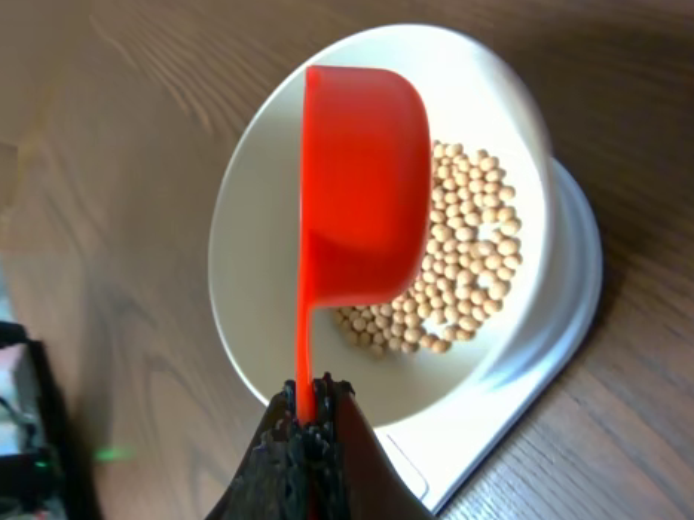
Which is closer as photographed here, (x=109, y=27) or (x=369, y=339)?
(x=369, y=339)

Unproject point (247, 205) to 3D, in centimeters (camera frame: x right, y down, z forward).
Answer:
(-5.4, -2.9, 25.6)

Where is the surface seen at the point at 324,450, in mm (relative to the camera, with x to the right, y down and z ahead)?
(-4, 29, 74)

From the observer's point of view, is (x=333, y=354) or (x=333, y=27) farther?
(x=333, y=27)

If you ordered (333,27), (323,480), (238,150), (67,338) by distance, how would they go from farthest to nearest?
(67,338) > (333,27) > (238,150) > (323,480)

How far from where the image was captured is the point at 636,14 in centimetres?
24.1

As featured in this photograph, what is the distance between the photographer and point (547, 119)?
258 mm

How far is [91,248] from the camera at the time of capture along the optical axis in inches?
22.46

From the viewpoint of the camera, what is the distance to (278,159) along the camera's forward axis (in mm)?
256

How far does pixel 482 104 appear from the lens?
194 mm

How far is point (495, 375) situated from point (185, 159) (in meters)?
0.370

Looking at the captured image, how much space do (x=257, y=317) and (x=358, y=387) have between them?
0.063 metres

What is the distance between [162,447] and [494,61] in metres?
0.404

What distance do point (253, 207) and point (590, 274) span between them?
16.3cm

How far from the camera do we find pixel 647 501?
0.685 ft

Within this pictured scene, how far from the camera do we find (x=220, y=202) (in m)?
0.250

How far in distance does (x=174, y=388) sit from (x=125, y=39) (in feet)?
1.541

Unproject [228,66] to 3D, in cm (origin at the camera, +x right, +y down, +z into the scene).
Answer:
(-11.3, -18.5, 44.8)

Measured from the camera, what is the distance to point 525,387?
0.223m

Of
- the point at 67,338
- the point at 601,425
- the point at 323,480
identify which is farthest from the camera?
the point at 67,338

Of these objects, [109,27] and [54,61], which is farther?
[54,61]

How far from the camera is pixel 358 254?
9.9 centimetres

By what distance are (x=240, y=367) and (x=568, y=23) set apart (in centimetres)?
24.2
